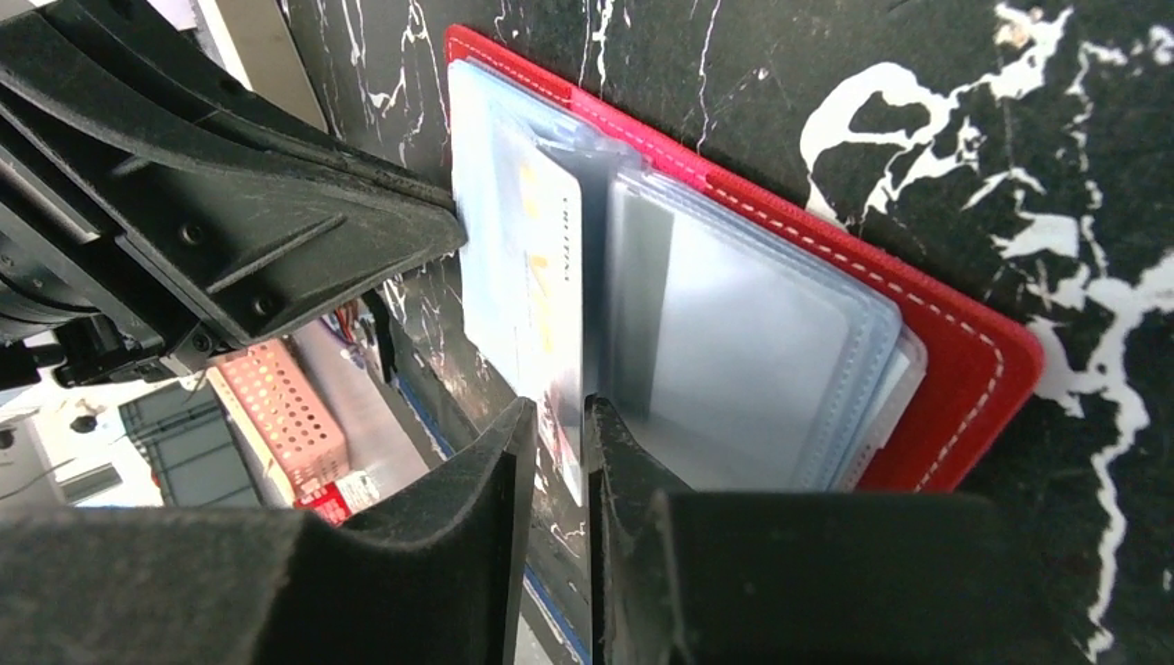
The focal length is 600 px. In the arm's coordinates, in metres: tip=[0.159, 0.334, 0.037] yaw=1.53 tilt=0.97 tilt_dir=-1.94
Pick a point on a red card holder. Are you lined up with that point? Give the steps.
Red card holder: at (985, 373)
Going straight down, the gripper lands at: (568, 404)
Error right in the picture ≈ 0.076 m
Error up in the picture ≈ 0.049 m
Picture right, in the arm's axes = (cos(yaw), sin(yaw)) = (cos(1.53), sin(1.53)) = (0.041, 0.999)
Picture up, in the arm's axes = (-sin(yaw), cos(yaw)) = (-0.999, 0.041)
Move = error right × picture right + error up × picture up = 0.076 × (0.041, 0.999) + 0.049 × (-0.999, 0.041) = (-0.046, 0.078) m
Target = tip + move = (0.159, 0.334) + (-0.046, 0.078) = (0.113, 0.412) m
Distance to move = √((-0.046)² + 0.078²) = 0.091 m
Lined up (within 0.02 m)? 0.091 ≥ 0.02, so no
